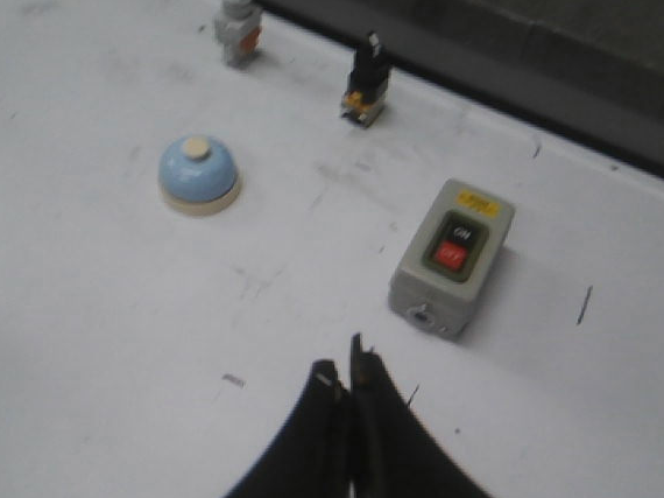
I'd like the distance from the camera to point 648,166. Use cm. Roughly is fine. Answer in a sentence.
That's 52 centimeters.

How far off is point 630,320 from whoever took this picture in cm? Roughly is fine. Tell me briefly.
Approximately 42 centimeters.

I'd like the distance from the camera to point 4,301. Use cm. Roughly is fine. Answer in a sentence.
I'd estimate 39 centimeters.

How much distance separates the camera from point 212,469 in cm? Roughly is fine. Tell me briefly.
Somewhere near 34 centimeters.

